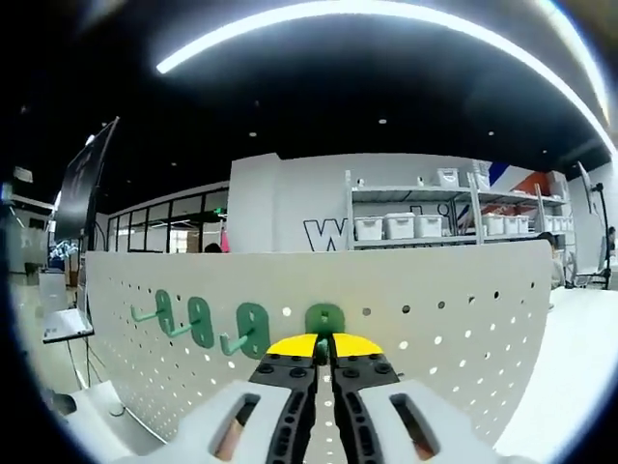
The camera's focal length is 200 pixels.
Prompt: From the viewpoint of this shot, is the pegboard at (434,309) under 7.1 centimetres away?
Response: no

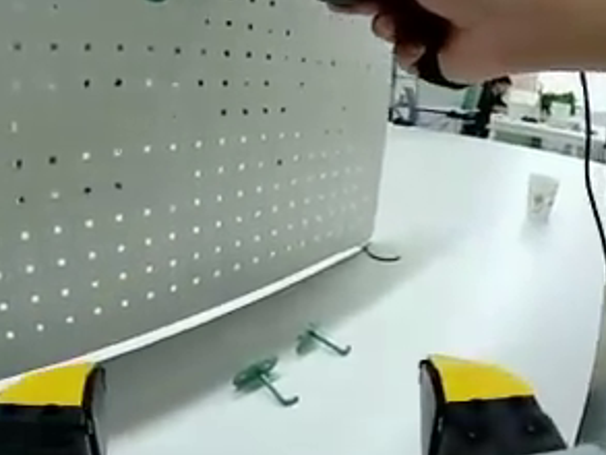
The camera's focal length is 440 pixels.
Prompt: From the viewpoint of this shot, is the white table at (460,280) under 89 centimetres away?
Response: yes

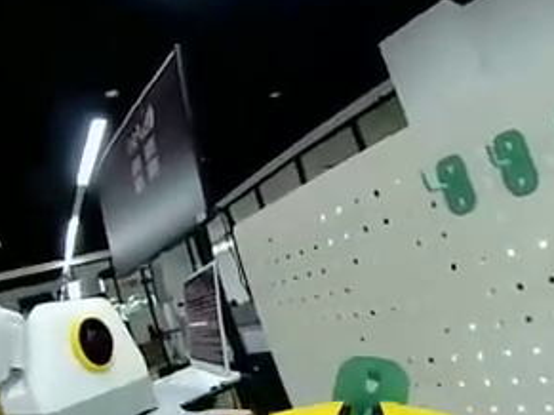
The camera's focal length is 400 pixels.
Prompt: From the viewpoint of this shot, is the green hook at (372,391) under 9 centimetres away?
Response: no

